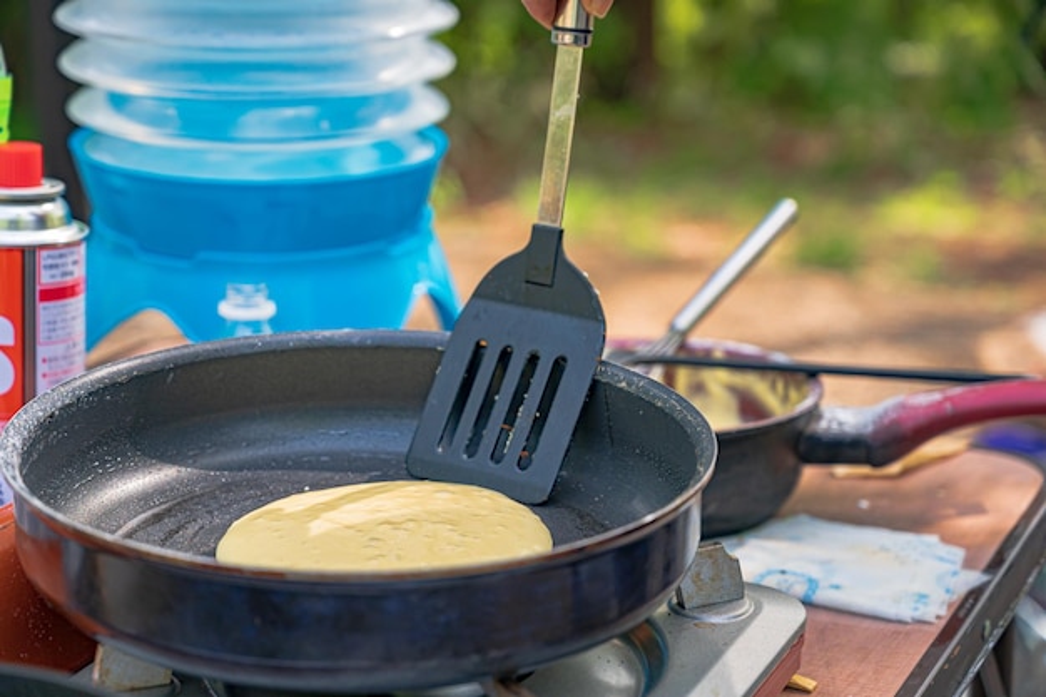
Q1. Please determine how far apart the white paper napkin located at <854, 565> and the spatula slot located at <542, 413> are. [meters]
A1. Around 0.177 m.

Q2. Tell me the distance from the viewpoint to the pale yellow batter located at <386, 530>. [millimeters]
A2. Around 825 mm.

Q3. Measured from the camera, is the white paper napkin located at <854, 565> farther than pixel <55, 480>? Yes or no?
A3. Yes.

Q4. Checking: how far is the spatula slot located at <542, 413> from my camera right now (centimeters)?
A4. Around 91.1 cm.

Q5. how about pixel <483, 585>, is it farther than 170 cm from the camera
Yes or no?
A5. No.

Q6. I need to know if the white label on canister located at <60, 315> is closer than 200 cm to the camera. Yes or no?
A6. Yes.

